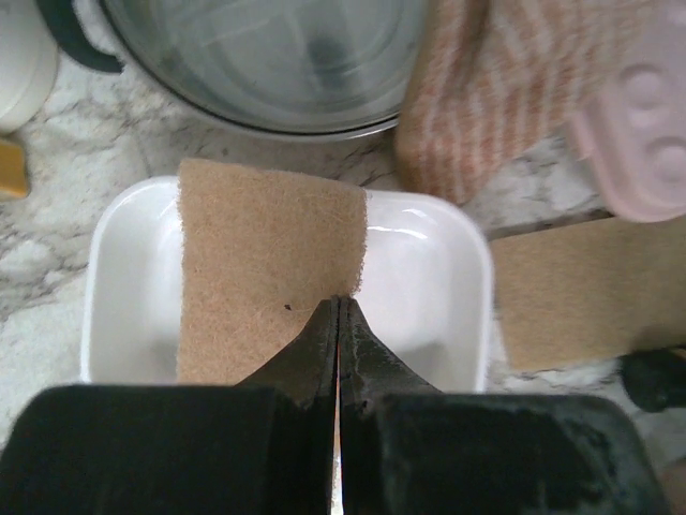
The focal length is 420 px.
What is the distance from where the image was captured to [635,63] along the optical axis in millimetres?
255

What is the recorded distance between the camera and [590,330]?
12.36 inches

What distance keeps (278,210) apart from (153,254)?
0.205 m

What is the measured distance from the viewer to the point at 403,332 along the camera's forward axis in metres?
0.312

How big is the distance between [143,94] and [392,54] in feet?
0.636

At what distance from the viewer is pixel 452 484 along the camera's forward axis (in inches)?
1.16

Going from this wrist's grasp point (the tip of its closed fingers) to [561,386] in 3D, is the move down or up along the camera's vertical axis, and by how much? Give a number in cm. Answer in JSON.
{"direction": "down", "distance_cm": 7.7}

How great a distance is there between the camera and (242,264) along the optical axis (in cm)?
14.7

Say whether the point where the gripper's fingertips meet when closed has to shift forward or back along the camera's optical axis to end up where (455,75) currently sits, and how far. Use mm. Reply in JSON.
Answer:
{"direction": "forward", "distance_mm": 68}

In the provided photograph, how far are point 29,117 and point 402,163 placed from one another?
288 mm

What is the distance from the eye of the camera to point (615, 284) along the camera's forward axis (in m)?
0.315

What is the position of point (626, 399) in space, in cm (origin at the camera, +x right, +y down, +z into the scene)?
(21.1, 10.5, 31.3)

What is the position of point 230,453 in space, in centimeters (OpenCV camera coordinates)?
(-0.8, 1.4, 3.1)

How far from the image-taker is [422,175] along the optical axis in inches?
11.98

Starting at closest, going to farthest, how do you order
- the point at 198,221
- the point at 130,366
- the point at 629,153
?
the point at 198,221
the point at 629,153
the point at 130,366

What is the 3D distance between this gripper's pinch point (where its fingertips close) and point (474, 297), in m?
0.143

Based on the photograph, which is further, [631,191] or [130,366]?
[130,366]

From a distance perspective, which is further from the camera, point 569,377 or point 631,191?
point 569,377

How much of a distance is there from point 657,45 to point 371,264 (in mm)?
226

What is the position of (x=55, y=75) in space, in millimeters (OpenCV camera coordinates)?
(-223, -141, 319)

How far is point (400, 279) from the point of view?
0.312m

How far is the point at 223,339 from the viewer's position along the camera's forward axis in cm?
15.2

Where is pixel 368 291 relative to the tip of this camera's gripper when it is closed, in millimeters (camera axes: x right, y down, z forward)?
(23, 5, 163)

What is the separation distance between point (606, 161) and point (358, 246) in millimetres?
212

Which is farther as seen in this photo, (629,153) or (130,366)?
(130,366)

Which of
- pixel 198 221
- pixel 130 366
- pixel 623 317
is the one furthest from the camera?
pixel 623 317

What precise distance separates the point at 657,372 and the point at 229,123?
1.042 ft
